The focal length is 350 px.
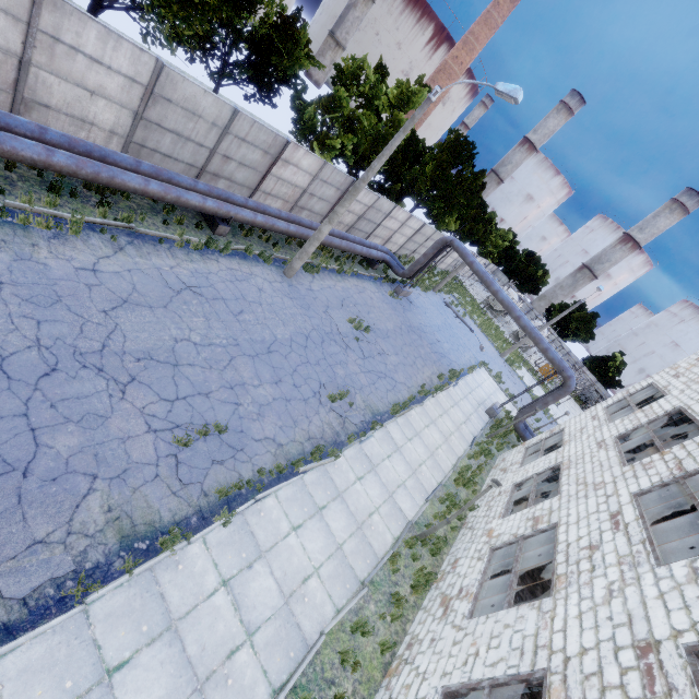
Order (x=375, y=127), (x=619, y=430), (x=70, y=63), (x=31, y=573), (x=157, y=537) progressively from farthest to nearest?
(x=375, y=127)
(x=619, y=430)
(x=70, y=63)
(x=157, y=537)
(x=31, y=573)

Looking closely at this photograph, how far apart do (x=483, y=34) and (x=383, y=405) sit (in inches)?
2938

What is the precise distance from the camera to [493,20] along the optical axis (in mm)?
58250

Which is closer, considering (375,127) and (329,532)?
(329,532)

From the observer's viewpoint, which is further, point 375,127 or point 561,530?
point 375,127

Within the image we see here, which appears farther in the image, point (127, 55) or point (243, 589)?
point (127, 55)

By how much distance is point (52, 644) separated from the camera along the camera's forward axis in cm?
484

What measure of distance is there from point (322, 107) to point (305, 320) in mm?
12269

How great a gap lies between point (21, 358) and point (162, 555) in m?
4.61

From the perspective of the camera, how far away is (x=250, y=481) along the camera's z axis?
838cm

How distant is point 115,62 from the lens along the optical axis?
1032 cm

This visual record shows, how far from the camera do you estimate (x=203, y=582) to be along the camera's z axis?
6473mm

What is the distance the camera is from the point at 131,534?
244 inches

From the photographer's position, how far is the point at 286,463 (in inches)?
350

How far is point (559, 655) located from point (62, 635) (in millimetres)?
7391

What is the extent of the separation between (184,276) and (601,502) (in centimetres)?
1329

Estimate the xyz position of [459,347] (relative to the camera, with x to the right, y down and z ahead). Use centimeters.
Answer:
(864, -13, 2750)

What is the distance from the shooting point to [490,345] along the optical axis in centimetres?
3584

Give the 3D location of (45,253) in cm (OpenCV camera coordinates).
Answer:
(-732, -230, 841)

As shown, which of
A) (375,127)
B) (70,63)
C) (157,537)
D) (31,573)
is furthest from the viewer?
(375,127)

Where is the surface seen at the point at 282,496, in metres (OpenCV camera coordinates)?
(-1.67, 3.66, 8.70)

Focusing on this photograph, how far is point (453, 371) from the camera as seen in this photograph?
21.9 m

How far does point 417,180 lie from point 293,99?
14.3 metres
